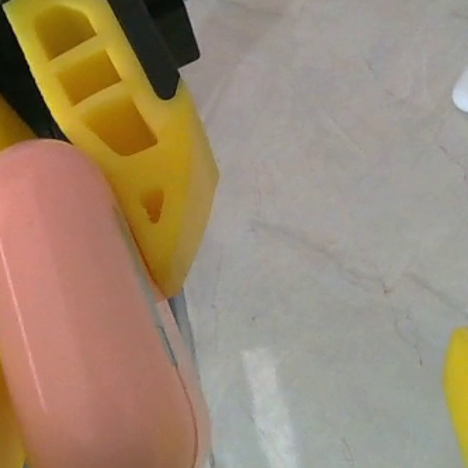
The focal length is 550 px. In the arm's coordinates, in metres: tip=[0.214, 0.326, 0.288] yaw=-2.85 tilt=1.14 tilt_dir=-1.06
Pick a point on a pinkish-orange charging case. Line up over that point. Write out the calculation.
Pinkish-orange charging case: at (94, 357)
Where the gripper would land: (239, 360)
Error right in the image ~ -0.008 m
Error up in the image ~ -0.006 m
Image right, in the arm's axes = (cos(yaw), sin(yaw)) = (cos(-2.85), sin(-2.85)) = (-0.958, -0.287)
Image up, in the arm's axes = (-sin(yaw), cos(yaw)) = (0.287, -0.958)
Move = error right * image right + error up * image up = -0.008 * (-0.958, -0.287) + (-0.006) * (0.287, -0.958) = (0.006, 0.008) m
New position = tip + move = (0.214, 0.326) + (0.006, 0.008) = (0.220, 0.334) m
Distance to move = sqrt(0.006**2 + 0.008**2) = 0.010 m
Lined up before the move (within 0.02 m)? 0.010 < 0.02, so yes
